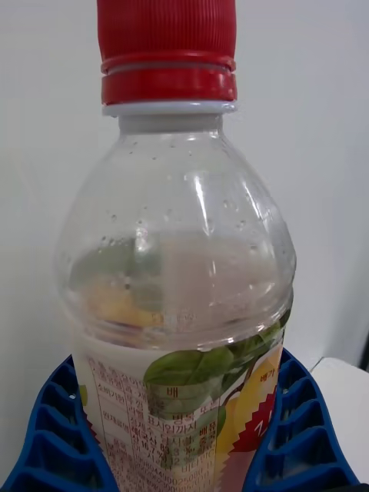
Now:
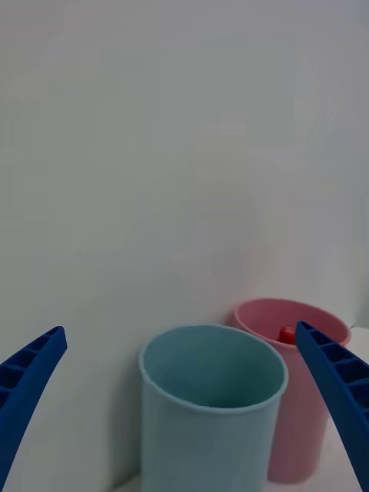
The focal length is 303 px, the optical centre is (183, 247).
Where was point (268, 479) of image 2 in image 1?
out of view
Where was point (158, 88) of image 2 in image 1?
out of view
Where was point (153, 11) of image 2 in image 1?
out of view
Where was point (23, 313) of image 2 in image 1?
out of view
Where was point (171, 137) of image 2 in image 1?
out of view
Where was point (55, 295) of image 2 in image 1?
out of view
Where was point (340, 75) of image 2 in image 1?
[338, 19]
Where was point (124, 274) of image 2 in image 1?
out of view
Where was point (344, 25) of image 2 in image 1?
out of view
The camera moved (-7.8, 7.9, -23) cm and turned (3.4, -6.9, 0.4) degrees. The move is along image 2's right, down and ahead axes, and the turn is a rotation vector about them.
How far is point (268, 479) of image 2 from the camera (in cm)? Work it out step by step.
In image 1: out of view, so can't triangulate
Estimated depth ≈ 43.3 cm
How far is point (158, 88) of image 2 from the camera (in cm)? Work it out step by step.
In image 1: out of view, so can't triangulate
Estimated depth ≈ 33.8 cm
